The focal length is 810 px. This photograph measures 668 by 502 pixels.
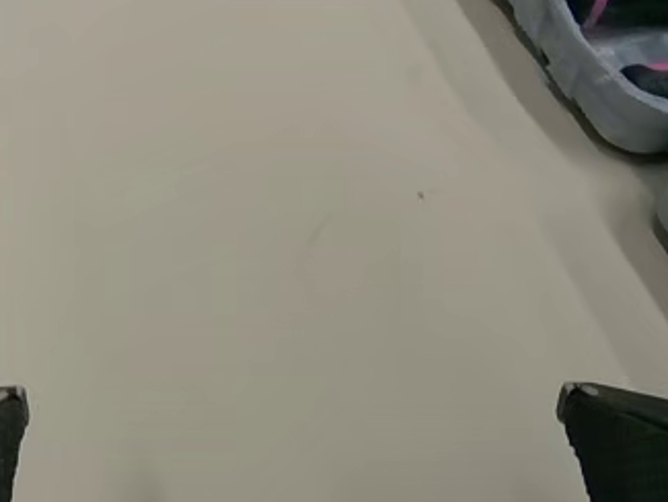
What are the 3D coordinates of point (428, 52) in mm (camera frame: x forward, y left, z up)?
(254, -27, 59)

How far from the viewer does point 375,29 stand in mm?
256

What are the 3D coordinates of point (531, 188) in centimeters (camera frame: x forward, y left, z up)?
(22.5, -5.1, 1.6)

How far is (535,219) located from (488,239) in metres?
0.017

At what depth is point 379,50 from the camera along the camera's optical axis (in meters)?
0.250

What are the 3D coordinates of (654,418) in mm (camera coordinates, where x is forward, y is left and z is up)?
(86, -33, -17)

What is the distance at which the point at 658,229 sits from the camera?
0.224 meters

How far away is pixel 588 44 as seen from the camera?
0.842ft

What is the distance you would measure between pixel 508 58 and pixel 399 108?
0.046m

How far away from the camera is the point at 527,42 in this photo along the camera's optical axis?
0.878 ft

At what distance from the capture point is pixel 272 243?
191mm

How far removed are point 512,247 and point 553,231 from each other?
0.014m

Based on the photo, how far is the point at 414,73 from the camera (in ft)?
0.809

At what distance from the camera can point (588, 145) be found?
0.241 metres

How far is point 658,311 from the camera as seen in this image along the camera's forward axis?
0.204m

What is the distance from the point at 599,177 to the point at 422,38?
0.225ft
